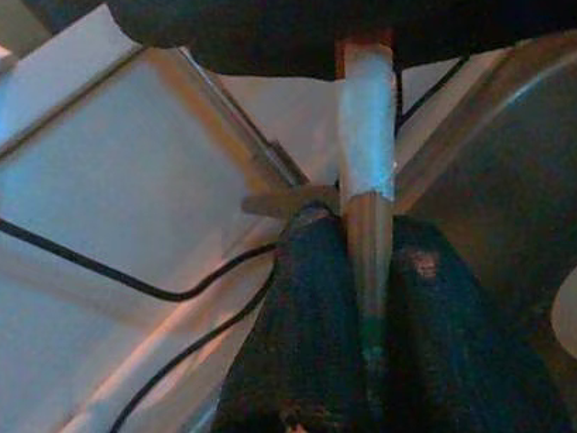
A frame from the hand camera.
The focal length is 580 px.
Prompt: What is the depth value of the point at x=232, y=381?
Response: Estimated at 7 centimeters.

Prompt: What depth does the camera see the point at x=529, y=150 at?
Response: I'd say 45 centimeters.

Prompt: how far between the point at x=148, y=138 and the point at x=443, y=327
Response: Straight line: 40 centimeters.

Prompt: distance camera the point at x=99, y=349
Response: Maybe 43 centimeters.

